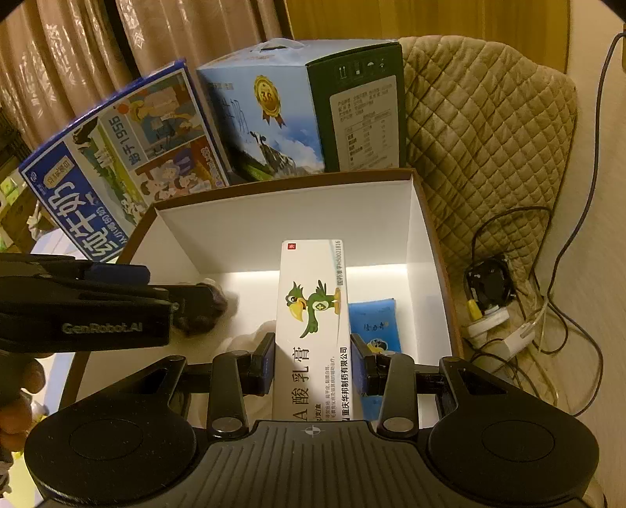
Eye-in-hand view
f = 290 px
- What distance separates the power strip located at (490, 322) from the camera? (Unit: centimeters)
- 50.3 centimeters
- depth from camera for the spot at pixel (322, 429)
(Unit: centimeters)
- 5.7 centimeters
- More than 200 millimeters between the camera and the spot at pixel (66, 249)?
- yes
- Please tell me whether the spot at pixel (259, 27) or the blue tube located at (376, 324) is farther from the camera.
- the spot at pixel (259, 27)
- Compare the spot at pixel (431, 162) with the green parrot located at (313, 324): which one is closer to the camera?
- the green parrot located at (313, 324)
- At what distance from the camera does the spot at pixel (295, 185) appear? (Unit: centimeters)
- 23.6 centimeters
